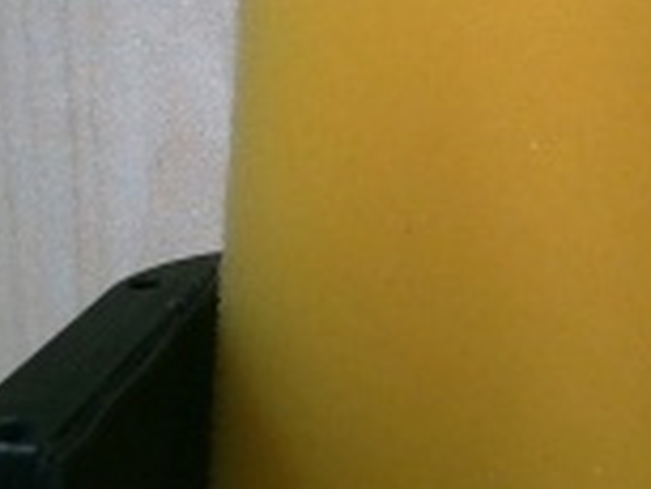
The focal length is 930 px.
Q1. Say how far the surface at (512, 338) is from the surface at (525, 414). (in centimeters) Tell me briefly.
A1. Best guess: 0.6 cm.

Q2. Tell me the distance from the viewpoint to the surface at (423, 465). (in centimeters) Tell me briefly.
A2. Maybe 7.2 cm.

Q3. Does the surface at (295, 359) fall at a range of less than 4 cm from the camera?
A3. No.

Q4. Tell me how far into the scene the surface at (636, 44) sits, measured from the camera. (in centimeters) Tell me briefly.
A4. It's about 7.2 cm away.

